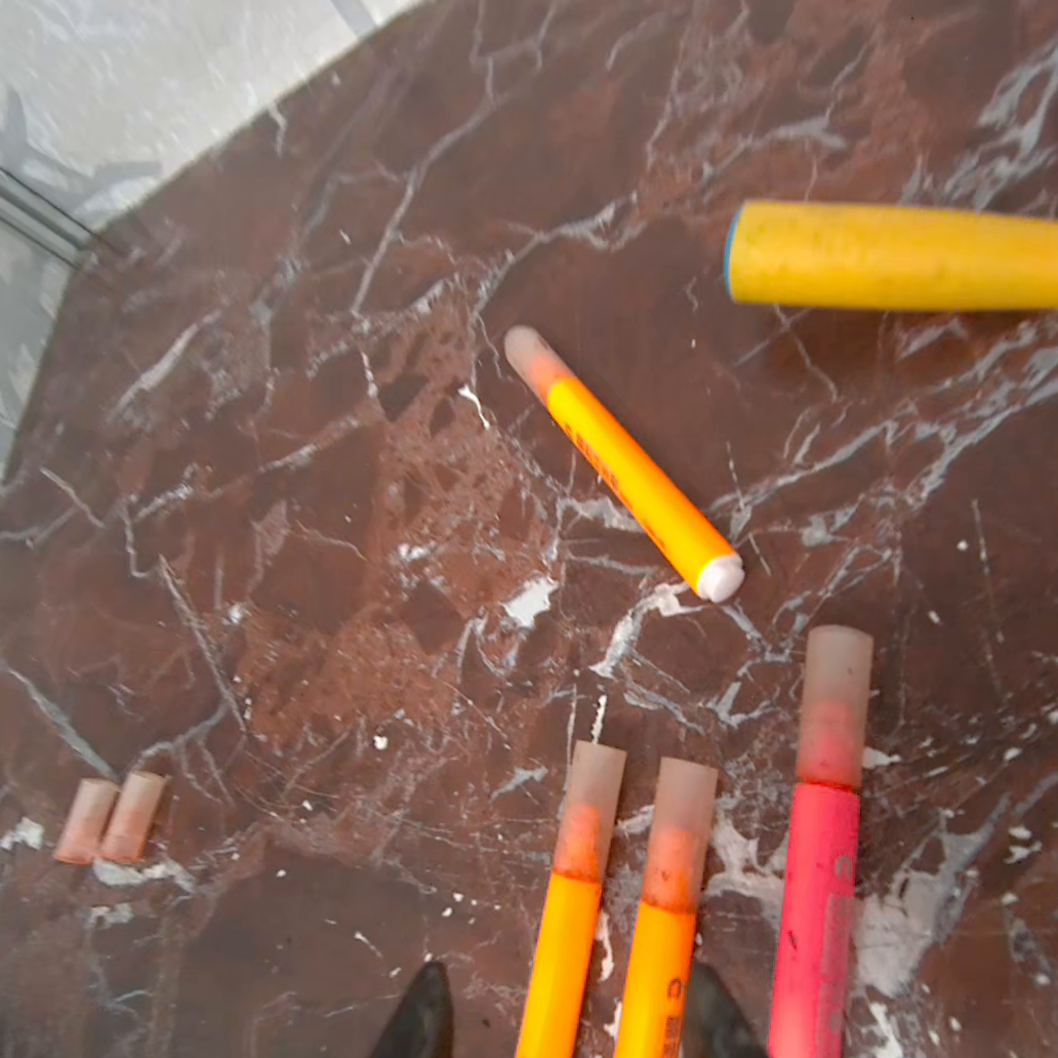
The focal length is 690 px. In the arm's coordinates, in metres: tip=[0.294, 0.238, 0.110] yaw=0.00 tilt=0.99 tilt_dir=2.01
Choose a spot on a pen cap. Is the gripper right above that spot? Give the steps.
Pen cap: pixel (839, 647)
Going straight down, the gripper lands at: (770, 951)
Gap right in the picture ≈ 0.030 m
Gap up in the picture ≈ 0.066 m
Picture right, in the arm's axes = (cos(yaw), sin(yaw)) = (cos(0.00), sin(0.00)) = (1.000, 0.000)
Picture up, in the arm's axes = (-sin(yaw), cos(yaw)) = (0.000, 1.000)
Move = gap right · picture right + gap up · picture up = 0.030 · (1.000, 0.000) + 0.066 · (0.000, 1.000) = (0.030, 0.066) m
Target = tip + move = (0.294, 0.238) + (0.030, 0.066) = (0.324, 0.304) m
Distance to move = √(0.030² + 0.066²) = 0.072 m
Lined up (within 0.02 m)? 0.072 ≥ 0.02, so no
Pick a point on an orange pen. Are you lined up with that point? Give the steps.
Orange pen: pixel (675, 523)
Going straight down, the gripper lands at: (770, 951)
Gap right in the picture ≈ -0.010 m
Gap up in the picture ≈ 0.108 m
Picture right, in the arm's axes = (cos(yaw), sin(yaw)) = (cos(0.00), sin(0.00)) = (1.000, 0.000)
Picture up, in the arm's axes = (-sin(yaw), cos(yaw)) = (0.000, 1.000)
Move = gap right · picture right + gap up · picture up = -0.010 · (1.000, 0.000) + 0.108 · (0.000, 1.000) = (-0.010, 0.108) m
Target = tip + move = (0.294, 0.238) + (-0.010, 0.108) = (0.284, 0.346) m
Distance to move = √((-0.010)² + 0.108²) = 0.108 m
Lined up (within 0.02 m)? 0.108 ≥ 0.02, so no
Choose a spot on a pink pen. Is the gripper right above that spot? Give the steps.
Pink pen: pixel (818, 894)
Going straight down, the gripper lands at: (770, 951)
Gap right in the picture ≈ 0.017 m
Gap up in the picture ≈ 0.012 m
Picture right, in the arm's axes = (cos(yaw), sin(yaw)) = (cos(0.00), sin(0.00)) = (1.000, 0.000)
Picture up, in the arm's axes = (-sin(yaw), cos(yaw)) = (0.000, 1.000)
Move = gap right · picture right + gap up · picture up = 0.017 · (1.000, 0.000) + 0.012 · (0.000, 1.000) = (0.017, 0.012) m
Target = tip + move = (0.294, 0.238) + (0.017, 0.012) = (0.311, 0.250) m
Distance to move = √(0.017² + 0.012²) = 0.021 m
Lined up (within 0.02 m)? 0.021 ≥ 0.02, so no
